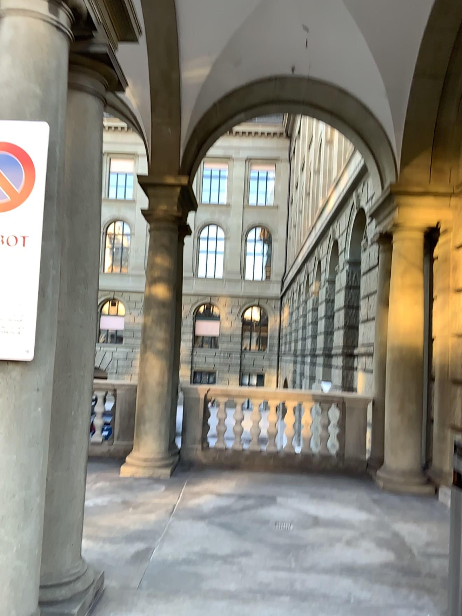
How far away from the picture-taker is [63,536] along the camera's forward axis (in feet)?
9.97

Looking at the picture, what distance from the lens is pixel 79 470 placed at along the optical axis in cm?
310

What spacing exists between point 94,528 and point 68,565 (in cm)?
134

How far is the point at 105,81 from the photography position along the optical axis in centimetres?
327

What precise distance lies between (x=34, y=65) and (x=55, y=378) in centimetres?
154

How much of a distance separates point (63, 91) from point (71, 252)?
83cm

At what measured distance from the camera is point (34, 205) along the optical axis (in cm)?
236

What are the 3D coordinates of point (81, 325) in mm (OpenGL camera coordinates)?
(-823, -100, -3078)

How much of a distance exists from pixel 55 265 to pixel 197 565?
2221 mm

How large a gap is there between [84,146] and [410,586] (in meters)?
3.35

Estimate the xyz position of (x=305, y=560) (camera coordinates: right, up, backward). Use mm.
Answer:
(523, -1770, -3925)

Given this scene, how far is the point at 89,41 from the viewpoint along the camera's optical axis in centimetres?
295

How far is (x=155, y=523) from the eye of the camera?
462 cm

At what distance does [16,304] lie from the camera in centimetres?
232

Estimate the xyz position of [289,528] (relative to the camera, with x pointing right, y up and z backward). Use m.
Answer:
(0.49, -1.84, -4.66)

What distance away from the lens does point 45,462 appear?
257cm

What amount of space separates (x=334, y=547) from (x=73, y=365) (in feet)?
8.25

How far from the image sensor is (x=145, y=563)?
3.72m
